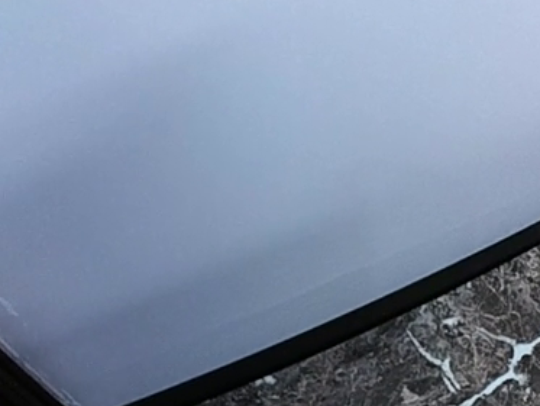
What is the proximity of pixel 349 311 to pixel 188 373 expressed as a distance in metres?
0.157

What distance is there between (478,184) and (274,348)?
233 mm

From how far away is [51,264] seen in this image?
1.007 feet

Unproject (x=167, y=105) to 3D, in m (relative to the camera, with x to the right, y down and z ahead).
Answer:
(-0.058, -0.055, 0.273)

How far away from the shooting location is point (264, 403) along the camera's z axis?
15.05 inches

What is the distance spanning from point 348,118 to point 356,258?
0.443ft

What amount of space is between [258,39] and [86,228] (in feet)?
0.510

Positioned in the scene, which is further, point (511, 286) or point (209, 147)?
point (511, 286)

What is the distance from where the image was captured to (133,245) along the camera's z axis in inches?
12.69

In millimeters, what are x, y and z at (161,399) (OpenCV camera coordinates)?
(-101, 175, 420)

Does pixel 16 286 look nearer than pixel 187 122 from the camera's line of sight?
No

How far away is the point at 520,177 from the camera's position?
16.53 inches

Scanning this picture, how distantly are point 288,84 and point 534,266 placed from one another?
0.301 metres

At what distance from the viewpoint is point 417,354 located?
0.385 meters

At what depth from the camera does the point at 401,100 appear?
324 millimetres

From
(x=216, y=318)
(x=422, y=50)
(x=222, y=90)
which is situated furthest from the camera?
(x=216, y=318)

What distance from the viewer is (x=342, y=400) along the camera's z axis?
1.215 ft

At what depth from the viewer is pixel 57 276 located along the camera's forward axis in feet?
1.029

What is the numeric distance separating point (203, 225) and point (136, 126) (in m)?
0.088

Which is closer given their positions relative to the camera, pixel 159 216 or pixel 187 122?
pixel 187 122

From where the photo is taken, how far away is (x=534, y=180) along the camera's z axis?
43.0 centimetres

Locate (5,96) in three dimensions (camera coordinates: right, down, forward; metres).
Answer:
(-0.141, -0.057, 0.236)

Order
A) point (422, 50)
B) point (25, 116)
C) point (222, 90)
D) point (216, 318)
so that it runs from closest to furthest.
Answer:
point (25, 116) → point (222, 90) → point (422, 50) → point (216, 318)
